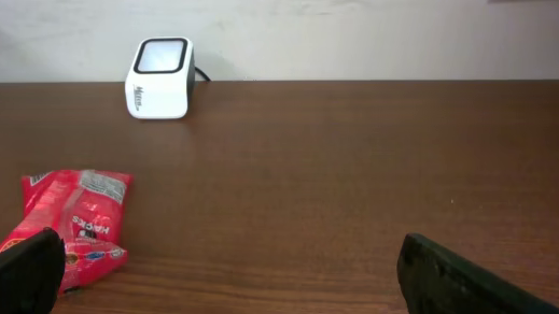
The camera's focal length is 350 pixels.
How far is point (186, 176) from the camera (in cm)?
39.4
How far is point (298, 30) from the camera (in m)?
0.582
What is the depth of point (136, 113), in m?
0.511
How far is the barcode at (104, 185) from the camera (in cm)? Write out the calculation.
True size ≈ 4.3 cm
Endpoints: (82, 176), (123, 193)
Size in the image = √((123 - 82)² + (193 - 176)²) = 44 px
Distance from the camera = focal length × true size / size in the image = 350 × 4.3 / 44 = 34.2 cm
